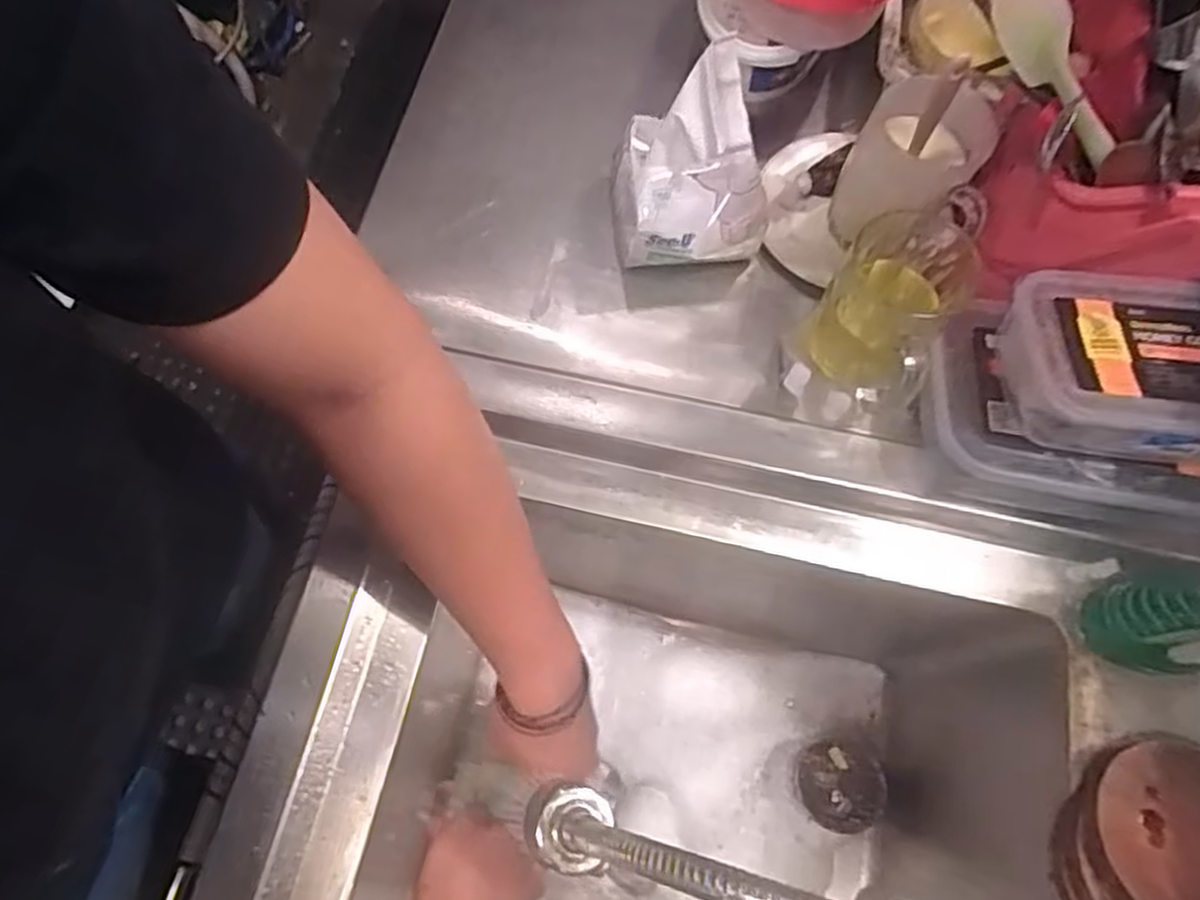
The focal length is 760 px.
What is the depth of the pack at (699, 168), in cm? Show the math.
Opposite edges: (714, 42), (712, 264)
Actual size ≈ 16.0 cm
Size in pixels = √((714 - 712)² + (264 - 42)²) = 222 px
Distance from the camera = focal length · actual size / size in pixels = 760 · 16.0 / 222 = 54.8 cm
